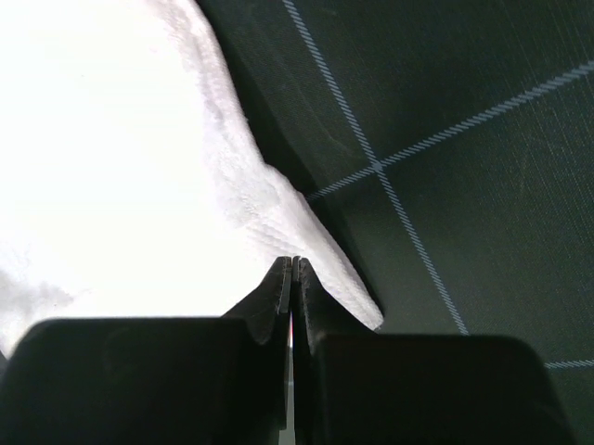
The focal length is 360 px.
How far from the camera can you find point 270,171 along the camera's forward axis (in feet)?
0.534

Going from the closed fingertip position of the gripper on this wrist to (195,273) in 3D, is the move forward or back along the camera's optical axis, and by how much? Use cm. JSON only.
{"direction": "forward", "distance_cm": 5.9}

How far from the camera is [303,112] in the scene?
152 millimetres

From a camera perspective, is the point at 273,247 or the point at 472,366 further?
the point at 273,247

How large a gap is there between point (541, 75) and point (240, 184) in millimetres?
117

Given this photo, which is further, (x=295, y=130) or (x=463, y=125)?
(x=295, y=130)

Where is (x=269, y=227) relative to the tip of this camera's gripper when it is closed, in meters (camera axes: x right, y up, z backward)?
(-0.010, 0.015, -0.015)

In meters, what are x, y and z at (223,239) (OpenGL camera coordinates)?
(-0.038, -0.009, -0.182)

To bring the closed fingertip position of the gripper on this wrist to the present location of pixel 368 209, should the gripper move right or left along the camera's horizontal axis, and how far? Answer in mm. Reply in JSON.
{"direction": "right", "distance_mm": 33}

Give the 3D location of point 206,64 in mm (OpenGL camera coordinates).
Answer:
(-39, 67, -153)

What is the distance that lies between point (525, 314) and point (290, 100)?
0.430ft

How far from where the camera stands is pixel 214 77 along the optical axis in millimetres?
154

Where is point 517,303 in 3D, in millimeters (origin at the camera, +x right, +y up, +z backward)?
(89, -33, -146)

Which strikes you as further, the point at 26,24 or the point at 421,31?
the point at 26,24

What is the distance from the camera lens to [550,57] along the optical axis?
0.108 m

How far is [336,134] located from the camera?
15.0cm

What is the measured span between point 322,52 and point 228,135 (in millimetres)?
53

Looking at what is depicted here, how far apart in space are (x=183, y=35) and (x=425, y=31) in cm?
9.8

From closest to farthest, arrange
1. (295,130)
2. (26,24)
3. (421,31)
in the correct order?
1. (421,31)
2. (295,130)
3. (26,24)

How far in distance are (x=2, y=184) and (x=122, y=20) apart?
0.673ft

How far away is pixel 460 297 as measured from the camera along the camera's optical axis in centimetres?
15.6

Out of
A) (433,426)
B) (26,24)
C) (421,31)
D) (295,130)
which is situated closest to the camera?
(433,426)

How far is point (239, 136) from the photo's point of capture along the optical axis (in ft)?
0.525

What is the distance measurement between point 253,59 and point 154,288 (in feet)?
0.512

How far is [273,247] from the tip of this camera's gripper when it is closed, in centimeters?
2.1

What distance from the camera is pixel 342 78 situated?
0.455 feet

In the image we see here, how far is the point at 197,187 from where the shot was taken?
0.176m
